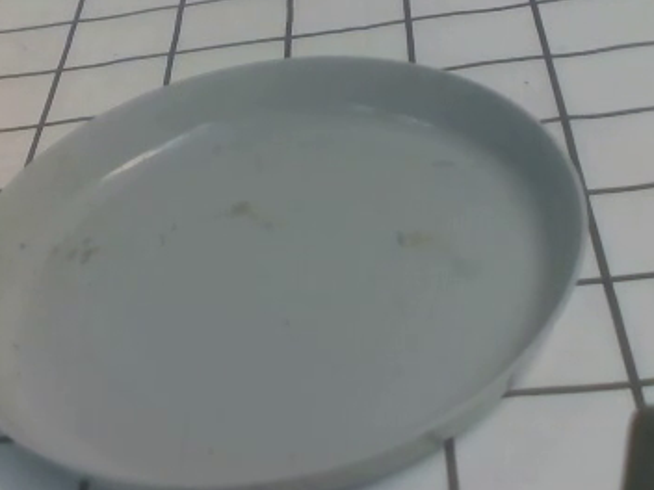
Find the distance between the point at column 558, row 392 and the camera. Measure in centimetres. 30.6
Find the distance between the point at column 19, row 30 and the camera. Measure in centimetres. 50.9
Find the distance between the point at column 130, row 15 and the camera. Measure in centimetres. 50.2
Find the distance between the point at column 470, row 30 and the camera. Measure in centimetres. 45.0
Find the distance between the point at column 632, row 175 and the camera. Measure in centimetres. 36.9
